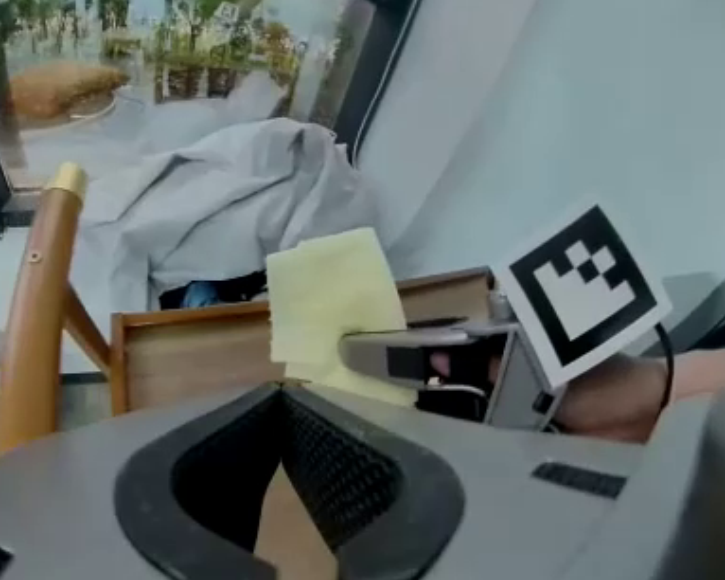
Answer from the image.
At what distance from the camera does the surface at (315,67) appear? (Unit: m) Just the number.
0.667
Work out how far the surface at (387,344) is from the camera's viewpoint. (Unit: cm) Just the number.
18.7
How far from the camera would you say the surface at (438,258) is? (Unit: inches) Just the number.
29.0
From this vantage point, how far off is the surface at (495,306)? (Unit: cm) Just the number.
15.6
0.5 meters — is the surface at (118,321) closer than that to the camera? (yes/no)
yes
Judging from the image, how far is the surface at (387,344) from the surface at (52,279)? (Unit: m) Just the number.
0.192
